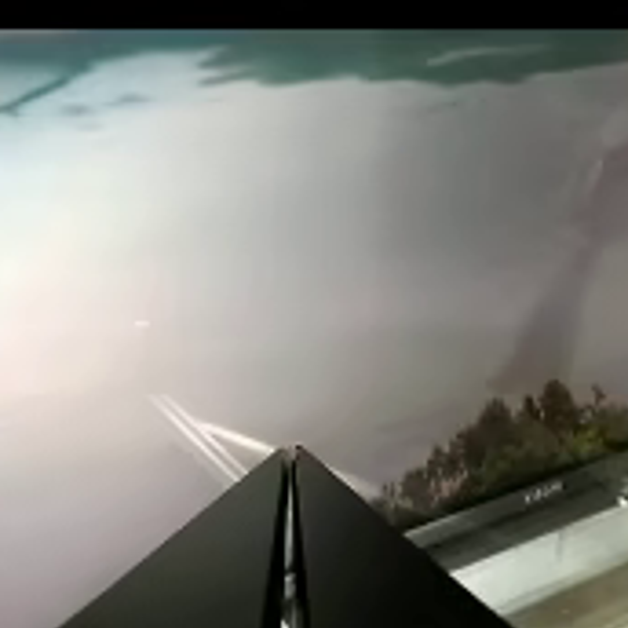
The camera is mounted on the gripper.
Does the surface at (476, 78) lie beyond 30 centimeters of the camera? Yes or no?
Yes
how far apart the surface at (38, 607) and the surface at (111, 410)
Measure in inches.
3.7 inches
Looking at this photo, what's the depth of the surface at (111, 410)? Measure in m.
0.366 meters
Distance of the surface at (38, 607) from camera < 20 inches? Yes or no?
Yes
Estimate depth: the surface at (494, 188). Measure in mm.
432 millimeters
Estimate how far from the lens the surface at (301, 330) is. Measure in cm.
40.1 centimeters
